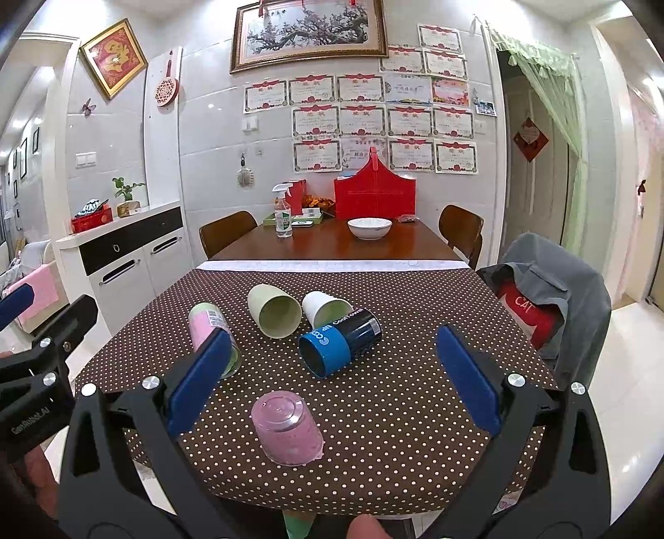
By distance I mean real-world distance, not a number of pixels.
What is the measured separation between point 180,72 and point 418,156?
5.798 feet

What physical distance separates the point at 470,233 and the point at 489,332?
2.302 feet

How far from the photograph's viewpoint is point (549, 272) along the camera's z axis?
56.7 cm

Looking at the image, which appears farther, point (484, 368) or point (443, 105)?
point (443, 105)

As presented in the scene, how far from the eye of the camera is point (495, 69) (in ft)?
3.513

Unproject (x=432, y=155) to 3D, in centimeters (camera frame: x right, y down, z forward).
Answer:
(57.7, -60.0, 135.3)

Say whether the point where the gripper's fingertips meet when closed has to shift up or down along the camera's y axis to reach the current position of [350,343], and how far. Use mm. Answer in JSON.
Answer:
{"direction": "down", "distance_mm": 82}

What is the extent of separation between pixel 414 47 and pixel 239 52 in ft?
3.622

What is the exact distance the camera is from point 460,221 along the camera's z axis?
1097mm

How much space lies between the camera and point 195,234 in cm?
165.6

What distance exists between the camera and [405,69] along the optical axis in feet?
3.858

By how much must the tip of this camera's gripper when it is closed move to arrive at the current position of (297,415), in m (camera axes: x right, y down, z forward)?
(-0.036, 0.113, 0.078)

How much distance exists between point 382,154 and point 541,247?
102.1 cm

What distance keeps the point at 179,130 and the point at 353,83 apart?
3.987ft

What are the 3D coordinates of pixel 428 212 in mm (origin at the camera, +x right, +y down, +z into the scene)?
(576, -275, 1473)

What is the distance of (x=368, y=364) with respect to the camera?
363 millimetres

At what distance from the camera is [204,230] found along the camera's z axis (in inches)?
39.31

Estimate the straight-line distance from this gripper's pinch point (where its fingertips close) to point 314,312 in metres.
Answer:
0.282

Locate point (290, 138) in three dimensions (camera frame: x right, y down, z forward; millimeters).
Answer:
(-261, -703, 1392)

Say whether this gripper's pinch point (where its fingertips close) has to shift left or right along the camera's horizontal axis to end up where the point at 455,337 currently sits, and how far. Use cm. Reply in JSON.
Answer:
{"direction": "right", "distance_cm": 4.9}

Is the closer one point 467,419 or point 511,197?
point 467,419

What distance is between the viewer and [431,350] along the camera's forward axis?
377 mm

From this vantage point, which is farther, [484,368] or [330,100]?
[330,100]

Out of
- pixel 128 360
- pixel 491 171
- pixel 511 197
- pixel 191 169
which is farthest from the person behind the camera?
pixel 511 197

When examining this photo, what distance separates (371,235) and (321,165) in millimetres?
707

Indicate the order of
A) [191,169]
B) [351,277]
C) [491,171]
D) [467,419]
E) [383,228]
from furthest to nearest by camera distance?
[191,169]
[491,171]
[383,228]
[351,277]
[467,419]

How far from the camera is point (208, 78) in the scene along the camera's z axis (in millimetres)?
1255
